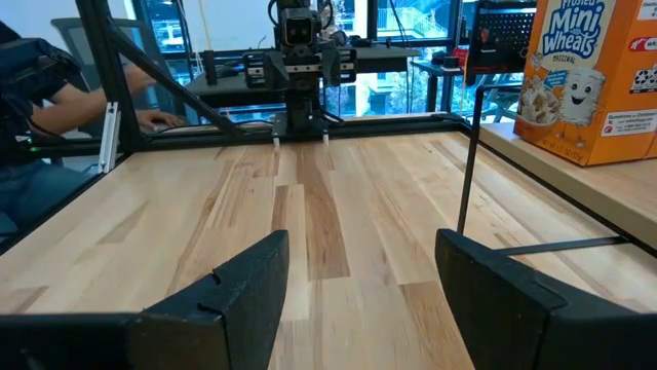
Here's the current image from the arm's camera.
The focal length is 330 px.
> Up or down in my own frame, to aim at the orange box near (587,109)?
up
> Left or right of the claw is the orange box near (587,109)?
right
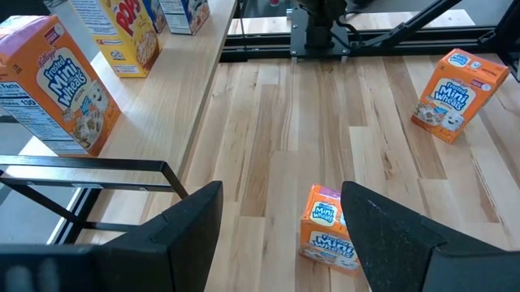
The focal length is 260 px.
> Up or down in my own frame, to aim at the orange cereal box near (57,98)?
up
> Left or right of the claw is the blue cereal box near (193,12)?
left
